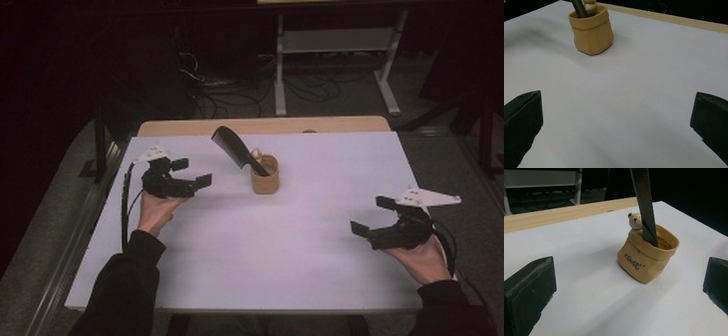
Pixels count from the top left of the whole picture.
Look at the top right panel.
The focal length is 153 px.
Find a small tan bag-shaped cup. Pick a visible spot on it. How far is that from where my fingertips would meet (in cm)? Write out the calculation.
Where the fingertips would meet: at (613, 92), depth ≈ 11.2 cm
Small tan bag-shaped cup: at (591, 31), depth ≈ 28.1 cm
Forward = object depth − fingertip depth = 28.1 − 11.2 = 16.9 cm
Right of the fingertips ≈ -2.6 cm
Down from the fingertips ≈ -10.3 cm
Straight-line distance = √(forward² + right² + down²) = √(16.9² + (-2.6)² + (-10.3)²) = 20.0 cm
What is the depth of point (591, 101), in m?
0.228
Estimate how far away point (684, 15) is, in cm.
135.9
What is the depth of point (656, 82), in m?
0.238
